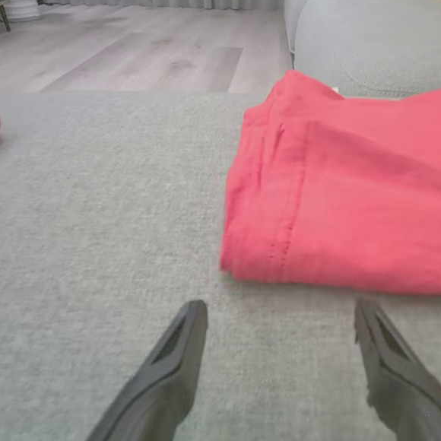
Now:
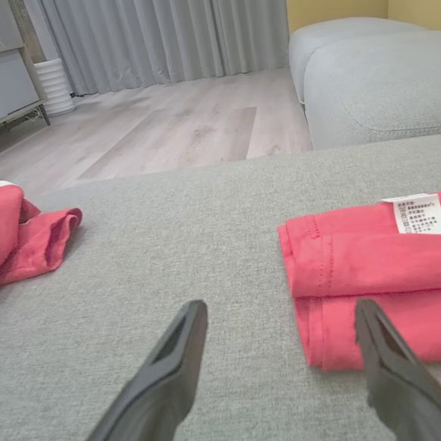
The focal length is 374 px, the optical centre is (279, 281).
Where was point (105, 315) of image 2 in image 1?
out of view
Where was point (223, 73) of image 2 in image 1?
[211, 5]
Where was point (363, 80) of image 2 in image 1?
[361, 32]
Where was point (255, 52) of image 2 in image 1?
out of view
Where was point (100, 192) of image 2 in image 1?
[34, 102]
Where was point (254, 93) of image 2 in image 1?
[242, 33]
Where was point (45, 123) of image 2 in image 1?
[4, 28]
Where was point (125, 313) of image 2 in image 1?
[24, 250]
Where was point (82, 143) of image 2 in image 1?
[44, 56]
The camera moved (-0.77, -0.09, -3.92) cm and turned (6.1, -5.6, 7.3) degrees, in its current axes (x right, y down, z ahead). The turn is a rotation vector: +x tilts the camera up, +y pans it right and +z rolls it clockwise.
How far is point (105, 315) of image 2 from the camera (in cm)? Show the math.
Match in image 1: out of view, so can't triangulate
Depth ≈ 20.7 cm
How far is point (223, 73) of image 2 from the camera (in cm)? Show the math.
Match in image 1: (211, 5)
Lens distortion: too large to triangulate
Depth ≈ 329.6 cm
